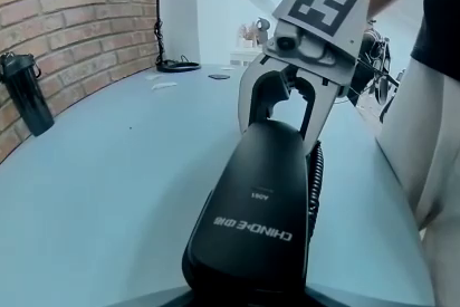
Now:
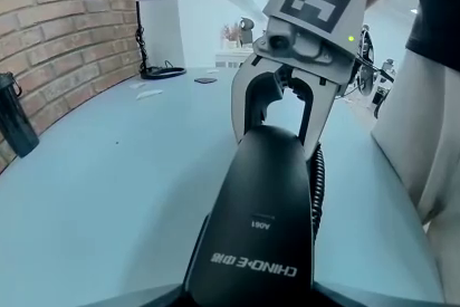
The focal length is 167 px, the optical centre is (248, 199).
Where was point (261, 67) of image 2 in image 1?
[269, 66]
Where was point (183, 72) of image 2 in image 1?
[198, 67]
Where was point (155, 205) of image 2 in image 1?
[160, 188]
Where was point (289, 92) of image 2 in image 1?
[295, 92]
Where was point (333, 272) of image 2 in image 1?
[323, 264]
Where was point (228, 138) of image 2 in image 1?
[233, 131]
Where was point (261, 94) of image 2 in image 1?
[268, 93]
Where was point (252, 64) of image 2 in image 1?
[261, 62]
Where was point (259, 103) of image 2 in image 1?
[266, 101]
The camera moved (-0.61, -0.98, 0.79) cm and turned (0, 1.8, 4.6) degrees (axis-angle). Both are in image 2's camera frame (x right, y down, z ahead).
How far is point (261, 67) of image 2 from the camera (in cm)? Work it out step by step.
Same point in image 1: (269, 66)
Lens distortion: too large to triangulate
Depth by eye ≈ 15.4 cm
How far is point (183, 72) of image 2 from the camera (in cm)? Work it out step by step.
Same point in image 1: (198, 67)
Lens distortion: too large to triangulate
Depth by eye ≈ 49.9 cm
